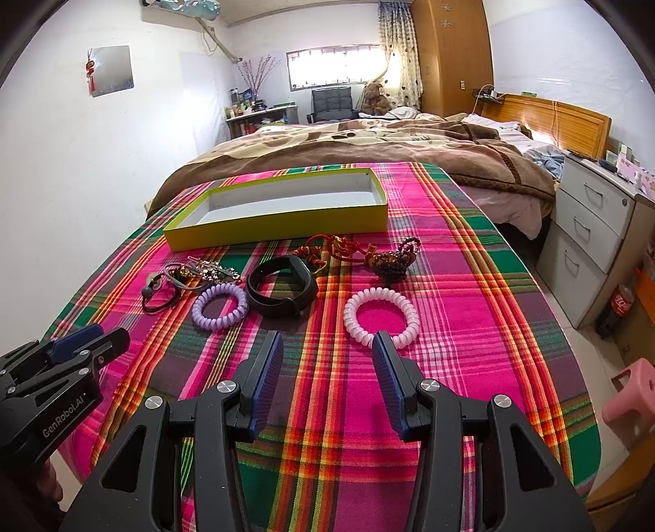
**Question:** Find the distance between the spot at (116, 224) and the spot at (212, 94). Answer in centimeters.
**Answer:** Looks like 175.7 centimeters.

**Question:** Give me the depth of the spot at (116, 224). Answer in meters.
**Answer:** Somewhere near 1.143 meters.

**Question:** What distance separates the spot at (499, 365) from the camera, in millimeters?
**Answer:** 128 millimeters.

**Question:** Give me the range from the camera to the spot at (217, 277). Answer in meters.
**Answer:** It's roughly 0.228 meters from the lens.

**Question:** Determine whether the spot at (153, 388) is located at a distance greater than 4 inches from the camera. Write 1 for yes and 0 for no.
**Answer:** 1

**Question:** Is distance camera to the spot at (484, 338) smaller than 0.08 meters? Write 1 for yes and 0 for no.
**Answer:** 0

